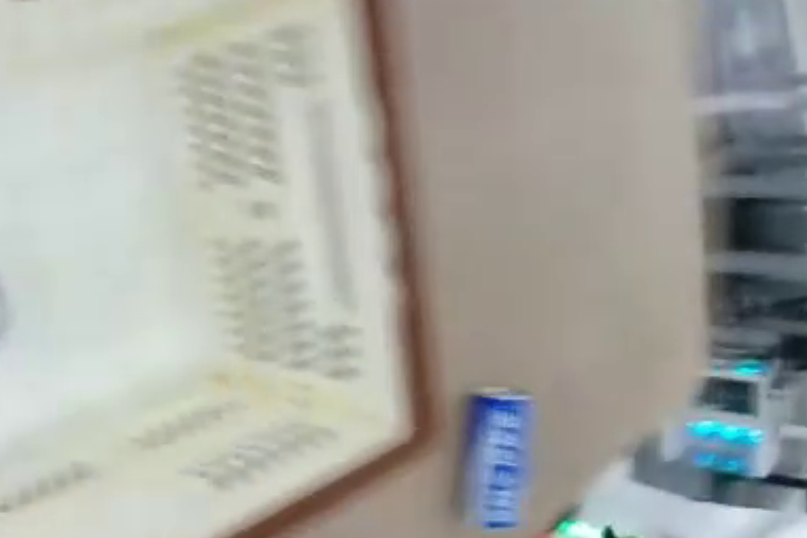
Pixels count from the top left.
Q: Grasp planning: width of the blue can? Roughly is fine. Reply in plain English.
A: The true width of the blue can is 6 cm.
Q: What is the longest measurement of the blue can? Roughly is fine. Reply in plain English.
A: The actual length of the blue can is close to 13 cm.
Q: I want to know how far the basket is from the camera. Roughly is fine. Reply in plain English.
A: The estimated depth of the basket from the camera is 47 cm.
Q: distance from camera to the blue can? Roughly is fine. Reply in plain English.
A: The depth of the blue can is 71 cm.
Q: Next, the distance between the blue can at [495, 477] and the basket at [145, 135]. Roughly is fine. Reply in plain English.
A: The distance of the blue can at [495, 477] from the basket at [145, 135] is about 44 cm.
